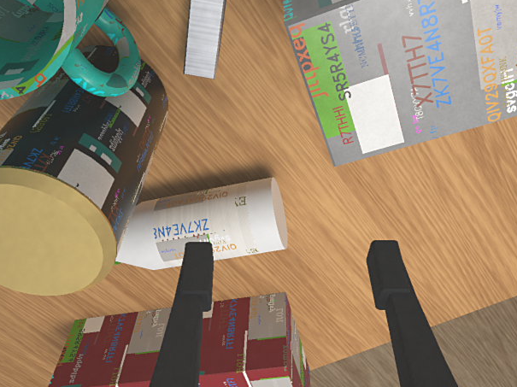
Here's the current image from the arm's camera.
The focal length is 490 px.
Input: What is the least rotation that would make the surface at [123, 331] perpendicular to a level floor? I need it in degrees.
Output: 0
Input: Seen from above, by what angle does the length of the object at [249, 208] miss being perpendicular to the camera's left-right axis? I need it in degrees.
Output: 73
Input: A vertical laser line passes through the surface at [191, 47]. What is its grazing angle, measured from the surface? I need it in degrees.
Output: 89
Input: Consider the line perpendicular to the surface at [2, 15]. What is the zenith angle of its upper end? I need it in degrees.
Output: 87
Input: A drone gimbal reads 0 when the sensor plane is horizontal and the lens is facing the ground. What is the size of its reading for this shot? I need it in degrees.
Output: 38
